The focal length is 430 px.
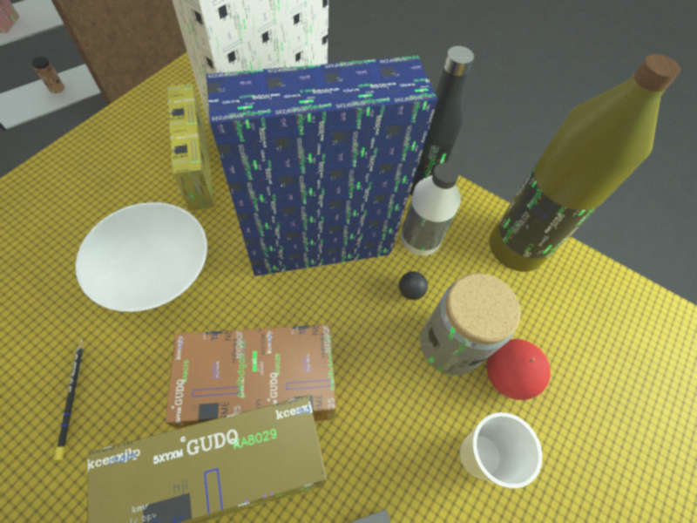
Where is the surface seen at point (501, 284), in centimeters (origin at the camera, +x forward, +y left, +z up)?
(46.4, -16.5, -2.5)

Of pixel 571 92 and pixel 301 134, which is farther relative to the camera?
pixel 571 92

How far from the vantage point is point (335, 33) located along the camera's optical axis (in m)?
2.089

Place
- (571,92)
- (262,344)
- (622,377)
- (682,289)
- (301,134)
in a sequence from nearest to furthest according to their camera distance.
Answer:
1. (301,134)
2. (262,344)
3. (622,377)
4. (682,289)
5. (571,92)

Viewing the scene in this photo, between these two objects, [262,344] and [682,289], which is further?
[682,289]

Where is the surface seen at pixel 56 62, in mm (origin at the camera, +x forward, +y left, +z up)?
(1871, 1273, 867)

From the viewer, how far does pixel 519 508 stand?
0.481 meters

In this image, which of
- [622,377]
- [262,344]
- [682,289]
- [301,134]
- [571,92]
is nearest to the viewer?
[301,134]

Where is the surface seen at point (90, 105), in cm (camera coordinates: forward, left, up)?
(176.1, 105.9, 63.7)

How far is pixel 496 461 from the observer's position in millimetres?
499

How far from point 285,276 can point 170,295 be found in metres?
0.151

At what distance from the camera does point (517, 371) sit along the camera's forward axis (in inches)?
19.34

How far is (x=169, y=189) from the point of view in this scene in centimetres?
65.8

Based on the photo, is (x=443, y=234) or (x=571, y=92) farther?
(x=571, y=92)

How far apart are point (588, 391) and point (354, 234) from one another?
36.1 cm

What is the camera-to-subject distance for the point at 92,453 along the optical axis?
296 millimetres

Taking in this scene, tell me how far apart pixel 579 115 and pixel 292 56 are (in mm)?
393

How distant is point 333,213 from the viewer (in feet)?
1.645

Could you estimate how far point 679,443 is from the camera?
0.526 metres

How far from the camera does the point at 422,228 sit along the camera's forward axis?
573 millimetres

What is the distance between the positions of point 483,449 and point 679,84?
2.378m

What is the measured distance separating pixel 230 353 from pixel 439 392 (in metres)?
0.260

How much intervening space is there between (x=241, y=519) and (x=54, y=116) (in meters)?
1.860
